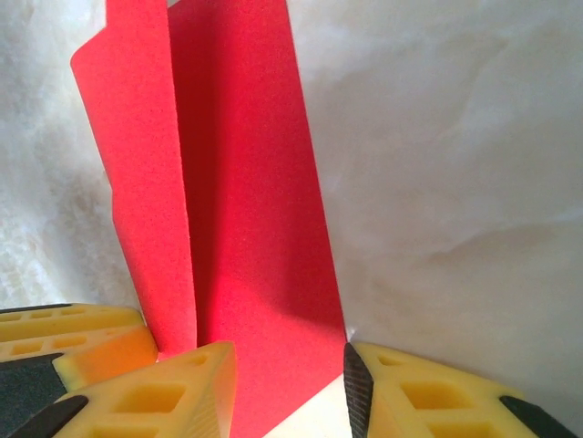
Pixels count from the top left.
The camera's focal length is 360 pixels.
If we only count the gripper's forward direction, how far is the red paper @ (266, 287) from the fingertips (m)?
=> 0.016 metres
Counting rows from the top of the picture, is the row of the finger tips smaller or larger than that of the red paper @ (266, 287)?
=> larger
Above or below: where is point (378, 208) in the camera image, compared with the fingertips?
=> above
